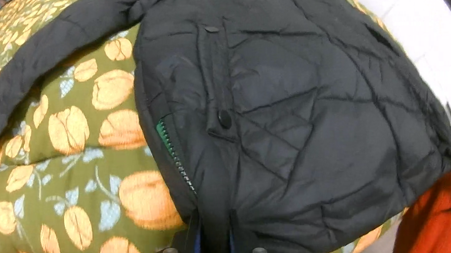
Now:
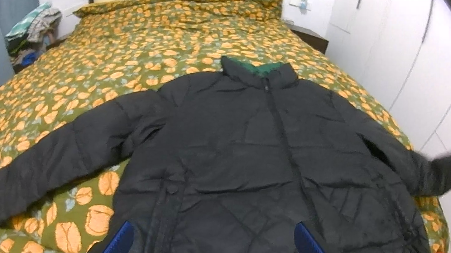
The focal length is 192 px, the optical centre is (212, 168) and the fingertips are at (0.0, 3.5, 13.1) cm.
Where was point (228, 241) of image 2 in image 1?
[297, 68]
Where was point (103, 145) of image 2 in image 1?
[108, 10]
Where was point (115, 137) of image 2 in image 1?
[121, 3]
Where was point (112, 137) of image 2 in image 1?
[118, 3]
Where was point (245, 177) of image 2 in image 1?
[282, 23]
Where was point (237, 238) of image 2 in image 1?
[304, 67]
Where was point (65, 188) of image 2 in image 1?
[57, 73]
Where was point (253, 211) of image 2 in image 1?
[305, 48]
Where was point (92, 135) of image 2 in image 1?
[91, 6]
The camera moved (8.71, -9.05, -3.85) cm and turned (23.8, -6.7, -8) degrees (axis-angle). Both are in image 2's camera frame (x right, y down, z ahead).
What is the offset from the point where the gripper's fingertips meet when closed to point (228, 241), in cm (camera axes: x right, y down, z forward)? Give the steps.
In image 1: (297, 68)
Lens distortion: too large to triangulate
Depth by eye ≈ 19.2 cm
Right of the camera ≈ 1.8 cm
Down from the camera ≈ 7.7 cm
From the fingertips = (right, down, depth) - fingertips = (1.8, 7.7, 19.2) - (0.0, 3.5, 13.1) = (1.8, 4.2, 6.1) cm
Would closing now pinch that exact spot? no
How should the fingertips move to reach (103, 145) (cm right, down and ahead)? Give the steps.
In image 1: (108, 10)
Lens distortion: too large to triangulate
Depth by eye ≈ 26.9 cm
Right of the camera ≈ -17.2 cm
Down from the camera ≈ -3.6 cm
From the fingertips = (right, down, depth) - fingertips = (-17.2, -3.6, 26.9) - (0.0, 3.5, 13.1) = (-17.2, -7.1, 13.8) cm
Would closing now pinch that exact spot? no
